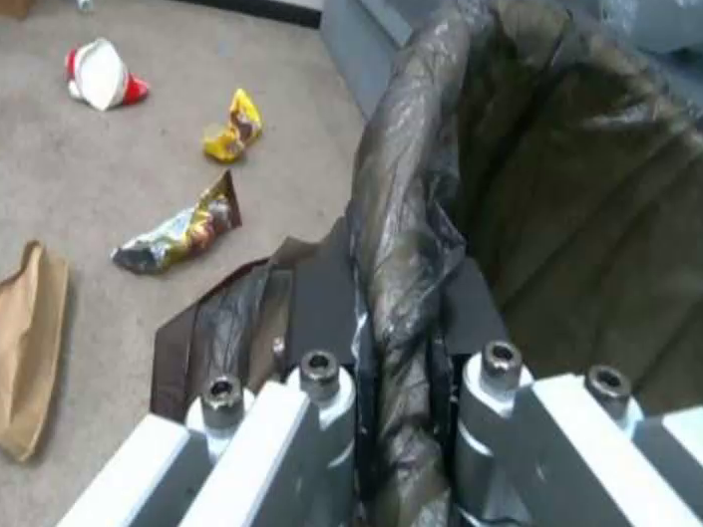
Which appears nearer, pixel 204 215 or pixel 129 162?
pixel 204 215

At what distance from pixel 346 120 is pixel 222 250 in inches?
21.22

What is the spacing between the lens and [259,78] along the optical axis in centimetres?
115.2

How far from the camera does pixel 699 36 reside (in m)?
0.929

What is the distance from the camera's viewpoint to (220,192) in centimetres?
70.6

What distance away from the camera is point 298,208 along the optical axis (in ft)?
2.726

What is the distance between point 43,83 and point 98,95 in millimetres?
110

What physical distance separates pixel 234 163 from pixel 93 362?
422mm

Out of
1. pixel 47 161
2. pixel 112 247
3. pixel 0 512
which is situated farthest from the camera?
pixel 47 161

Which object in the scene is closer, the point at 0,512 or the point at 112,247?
the point at 0,512

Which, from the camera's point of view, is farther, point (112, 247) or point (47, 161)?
point (47, 161)

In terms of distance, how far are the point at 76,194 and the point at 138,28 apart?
1.937 feet

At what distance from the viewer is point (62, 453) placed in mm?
430

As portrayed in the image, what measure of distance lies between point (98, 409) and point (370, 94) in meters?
0.839

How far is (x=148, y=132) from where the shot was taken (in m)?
0.840

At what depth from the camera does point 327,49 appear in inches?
56.48

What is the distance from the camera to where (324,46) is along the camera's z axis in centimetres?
146.8

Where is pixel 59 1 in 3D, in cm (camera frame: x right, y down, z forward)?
(-69.9, -47.2, 110.0)

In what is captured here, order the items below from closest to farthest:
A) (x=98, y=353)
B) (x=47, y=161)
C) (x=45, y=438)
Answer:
(x=45, y=438) → (x=98, y=353) → (x=47, y=161)

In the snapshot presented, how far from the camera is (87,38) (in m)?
1.013

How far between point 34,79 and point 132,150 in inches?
9.72

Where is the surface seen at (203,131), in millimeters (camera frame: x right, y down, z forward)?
(-276, -184, 892)

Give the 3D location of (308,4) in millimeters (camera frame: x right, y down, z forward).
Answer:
(-134, -608, 1504)
